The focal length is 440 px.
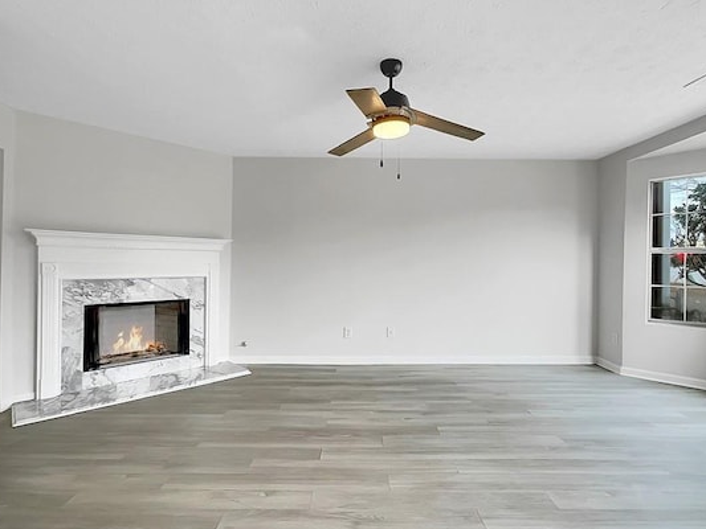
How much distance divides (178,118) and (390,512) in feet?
11.9

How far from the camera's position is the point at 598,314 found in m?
5.37

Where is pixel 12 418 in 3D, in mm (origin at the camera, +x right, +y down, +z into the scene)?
(-2633, 1198, 3425)

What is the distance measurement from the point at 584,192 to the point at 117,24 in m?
5.14

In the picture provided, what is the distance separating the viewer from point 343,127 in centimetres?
422

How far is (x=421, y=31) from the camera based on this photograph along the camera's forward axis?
245 centimetres

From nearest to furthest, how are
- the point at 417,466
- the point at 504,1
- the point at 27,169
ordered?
1. the point at 504,1
2. the point at 417,466
3. the point at 27,169

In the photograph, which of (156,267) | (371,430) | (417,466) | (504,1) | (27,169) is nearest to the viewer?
(504,1)

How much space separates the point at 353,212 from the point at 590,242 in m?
2.98

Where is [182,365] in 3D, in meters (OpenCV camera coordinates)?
(-1.90, 1.13, 4.90)

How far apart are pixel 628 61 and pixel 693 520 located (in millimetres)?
2640

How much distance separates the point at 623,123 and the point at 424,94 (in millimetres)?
2067

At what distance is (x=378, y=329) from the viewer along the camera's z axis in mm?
5462

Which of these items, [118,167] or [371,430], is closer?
[371,430]

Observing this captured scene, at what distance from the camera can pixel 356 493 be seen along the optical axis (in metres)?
2.32

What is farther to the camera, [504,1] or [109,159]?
[109,159]

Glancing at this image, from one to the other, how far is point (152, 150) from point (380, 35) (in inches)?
127

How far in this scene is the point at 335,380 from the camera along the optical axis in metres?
4.69

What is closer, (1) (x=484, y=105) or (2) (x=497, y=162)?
(1) (x=484, y=105)

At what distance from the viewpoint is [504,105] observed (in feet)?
11.7

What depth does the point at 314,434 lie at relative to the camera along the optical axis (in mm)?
3173

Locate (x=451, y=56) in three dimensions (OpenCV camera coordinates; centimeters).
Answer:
(61, -129, 275)

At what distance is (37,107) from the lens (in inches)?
150
